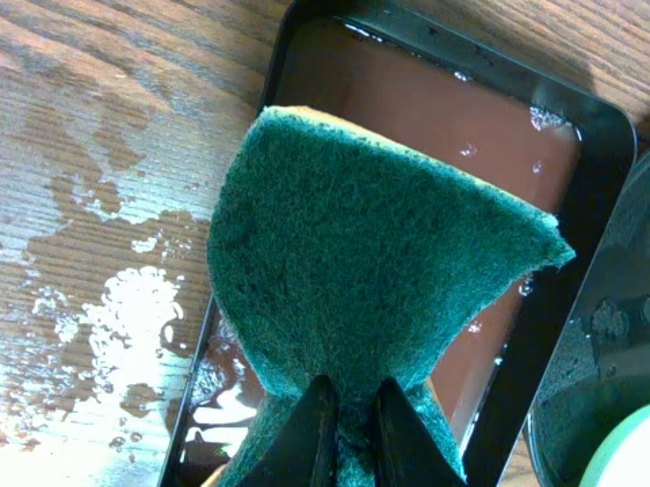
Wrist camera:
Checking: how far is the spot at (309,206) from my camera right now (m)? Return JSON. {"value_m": 0.092}
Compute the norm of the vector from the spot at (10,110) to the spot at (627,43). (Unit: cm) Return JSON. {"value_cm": 31.9}
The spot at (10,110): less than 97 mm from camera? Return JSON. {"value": false}
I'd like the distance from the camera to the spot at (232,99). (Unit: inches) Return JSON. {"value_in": 8.3}
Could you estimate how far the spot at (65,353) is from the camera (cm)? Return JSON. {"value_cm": 22.4}
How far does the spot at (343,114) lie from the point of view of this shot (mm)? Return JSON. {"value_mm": 217}
